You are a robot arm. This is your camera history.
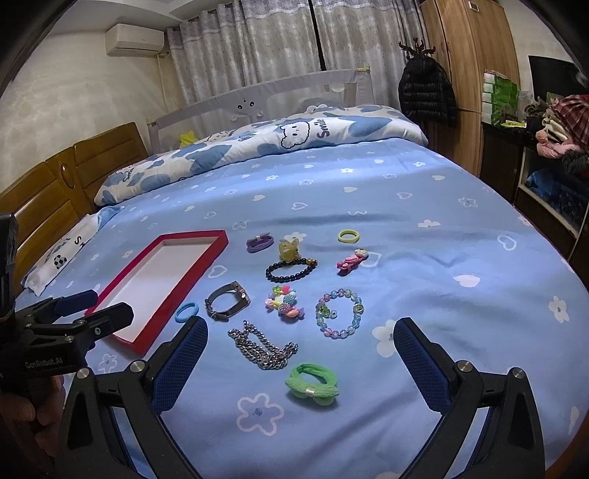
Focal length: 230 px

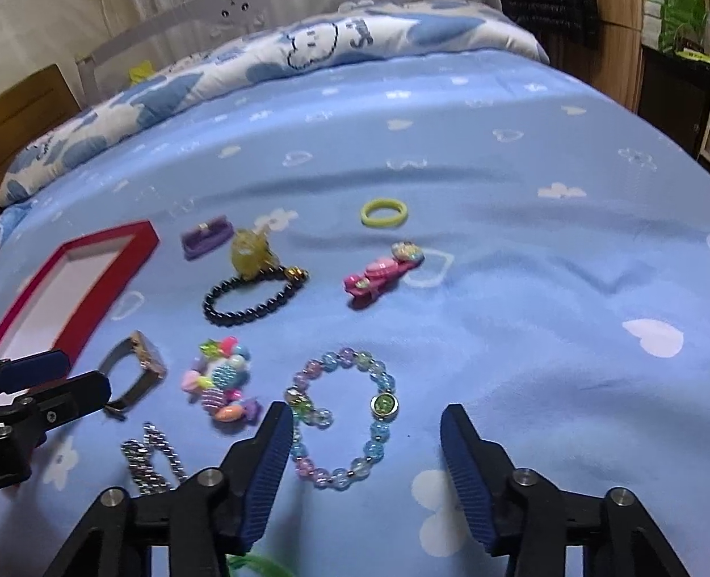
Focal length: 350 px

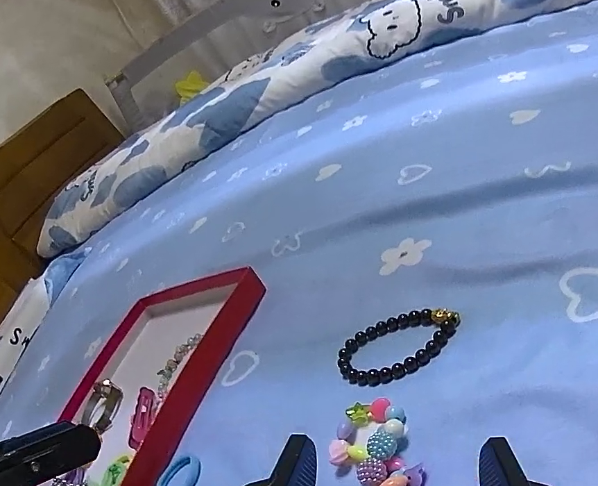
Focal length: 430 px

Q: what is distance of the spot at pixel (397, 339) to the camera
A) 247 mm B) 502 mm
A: A
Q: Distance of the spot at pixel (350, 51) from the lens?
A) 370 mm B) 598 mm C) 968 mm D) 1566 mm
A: C
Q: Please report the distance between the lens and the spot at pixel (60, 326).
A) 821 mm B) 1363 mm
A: A
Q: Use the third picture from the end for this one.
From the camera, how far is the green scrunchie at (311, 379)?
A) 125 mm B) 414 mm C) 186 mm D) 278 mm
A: C
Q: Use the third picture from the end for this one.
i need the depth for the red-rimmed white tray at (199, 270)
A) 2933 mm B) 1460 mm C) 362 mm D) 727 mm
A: C
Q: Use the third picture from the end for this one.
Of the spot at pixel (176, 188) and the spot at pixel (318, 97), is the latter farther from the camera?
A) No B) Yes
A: B
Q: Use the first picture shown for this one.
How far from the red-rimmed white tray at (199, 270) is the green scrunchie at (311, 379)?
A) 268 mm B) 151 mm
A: A
